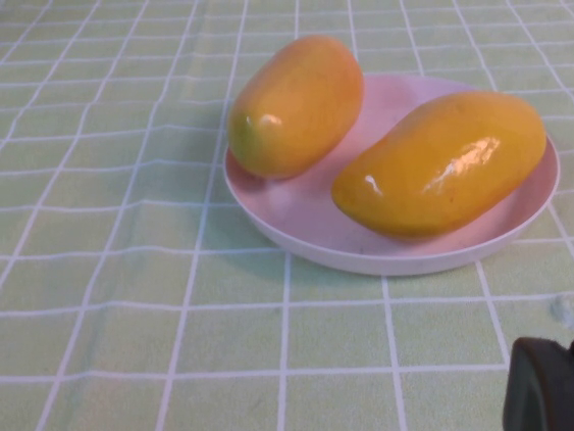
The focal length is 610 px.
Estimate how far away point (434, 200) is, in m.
0.292
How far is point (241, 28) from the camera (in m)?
0.543
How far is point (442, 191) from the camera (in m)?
0.290
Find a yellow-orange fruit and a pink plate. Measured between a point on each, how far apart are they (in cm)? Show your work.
Yellow-orange fruit: at (300, 104), depth: about 31.4 cm
Pink plate: at (293, 211), depth: about 34.2 cm
Offset in the image plane: about 5.3 cm
Depth offset = 34.2 - 31.4 = 2.8 cm
Straight-line distance = sqrt(offset in the image plane^2 + depth offset^2) = sqrt(5.3^2 + 2.8^2) = 6.0 cm
